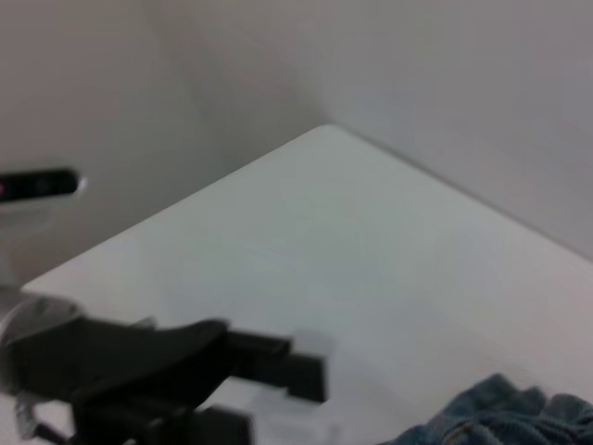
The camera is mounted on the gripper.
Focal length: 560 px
how far away is the spot at (296, 340) from the camera in this shot
(Unit: cm) Number only. Answer: 49.6
distance camera the spot at (524, 342)
(Unit: cm) Number only. Answer: 42.6
please estimate depth for the spot at (479, 247)
(Unit: cm) Number only. Answer: 51.6
How far would I have to move to get from the spot at (524, 342) to the spot at (568, 242) in a straight line? (Unit: cm) Number only. Answer: 11.3
Who is nearer to the camera, the spot at (568, 242) or the spot at (139, 301)? Answer: spot at (568, 242)
What's the depth to the spot at (576, 386)? (Unit: cm) Number only. Answer: 38.7
